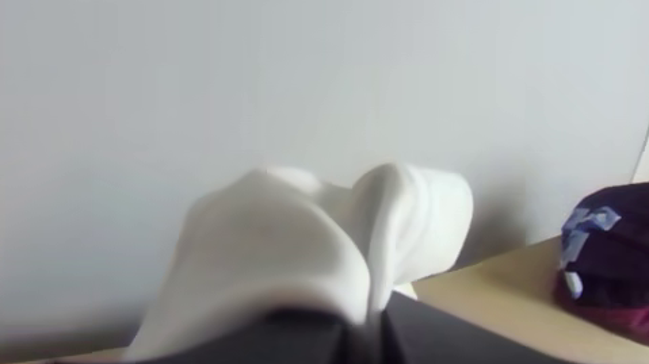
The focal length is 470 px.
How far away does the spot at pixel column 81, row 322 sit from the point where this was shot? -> 0.591 metres
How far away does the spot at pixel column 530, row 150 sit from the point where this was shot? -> 0.771 metres
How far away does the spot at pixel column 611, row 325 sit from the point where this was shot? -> 0.538 metres
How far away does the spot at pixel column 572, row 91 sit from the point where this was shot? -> 0.744 metres
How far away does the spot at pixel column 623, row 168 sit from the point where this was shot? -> 0.935 metres
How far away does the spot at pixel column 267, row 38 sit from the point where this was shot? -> 0.510 metres
